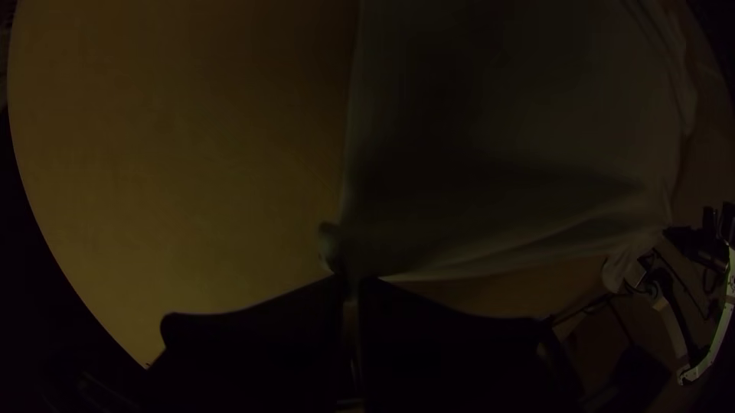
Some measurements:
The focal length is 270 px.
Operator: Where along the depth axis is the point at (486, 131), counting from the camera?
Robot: Somewhere near 4.3 in.
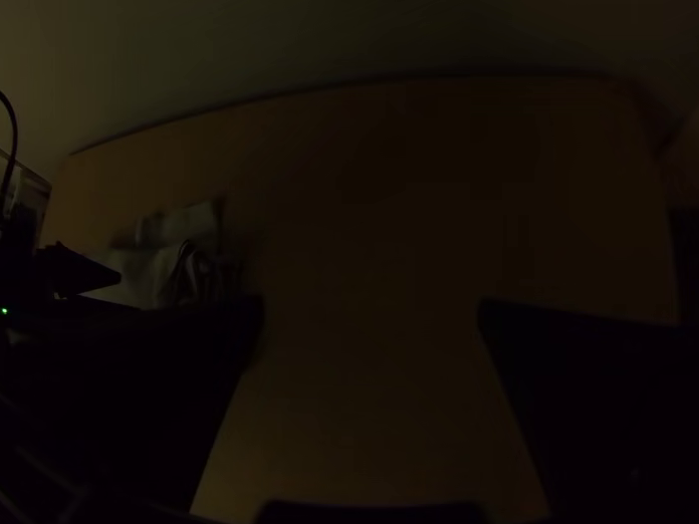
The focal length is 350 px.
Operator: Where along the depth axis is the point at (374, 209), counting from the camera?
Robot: Somewhere near 15.2 in.
